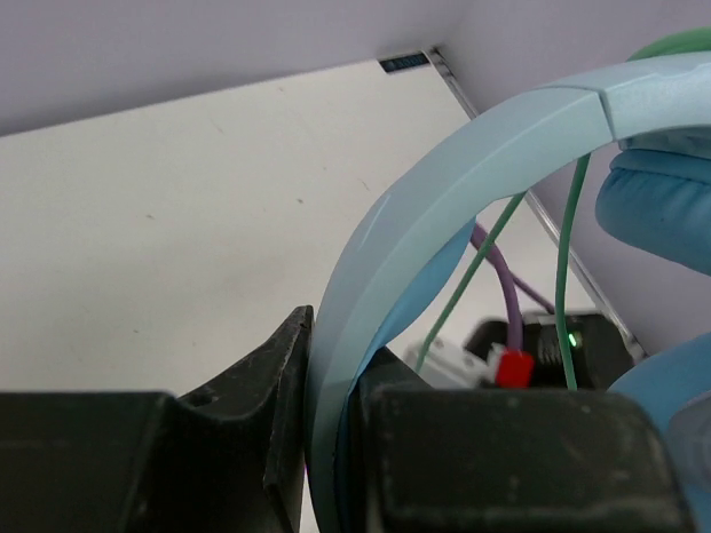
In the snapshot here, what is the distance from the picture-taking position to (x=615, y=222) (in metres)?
0.117

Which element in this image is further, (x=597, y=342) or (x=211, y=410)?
(x=597, y=342)

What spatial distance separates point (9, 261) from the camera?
0.515 metres

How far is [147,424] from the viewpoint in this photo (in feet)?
0.117

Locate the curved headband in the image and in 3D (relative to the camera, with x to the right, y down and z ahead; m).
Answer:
(473,150), at (0.022, -0.022, 0.085)

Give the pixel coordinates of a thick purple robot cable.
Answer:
[508, 297]

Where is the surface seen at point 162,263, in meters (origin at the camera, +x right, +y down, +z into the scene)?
(-0.248, -0.004, 0.570)

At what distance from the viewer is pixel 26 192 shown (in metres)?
0.549

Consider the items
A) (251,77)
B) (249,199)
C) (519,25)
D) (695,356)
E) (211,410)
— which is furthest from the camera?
(519,25)

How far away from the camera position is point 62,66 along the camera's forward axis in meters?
0.527

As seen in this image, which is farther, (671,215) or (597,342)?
(597,342)

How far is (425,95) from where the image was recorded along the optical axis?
0.836 meters

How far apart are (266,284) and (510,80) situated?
58.8 centimetres

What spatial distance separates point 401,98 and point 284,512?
32.08 inches

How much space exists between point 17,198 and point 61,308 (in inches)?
6.11

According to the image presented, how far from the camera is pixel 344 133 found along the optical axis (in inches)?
29.23

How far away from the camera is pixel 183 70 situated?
62.3 centimetres

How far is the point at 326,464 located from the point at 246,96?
707mm

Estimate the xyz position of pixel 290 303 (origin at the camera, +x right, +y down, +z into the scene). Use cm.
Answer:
(-8.8, 5.0, 60.5)
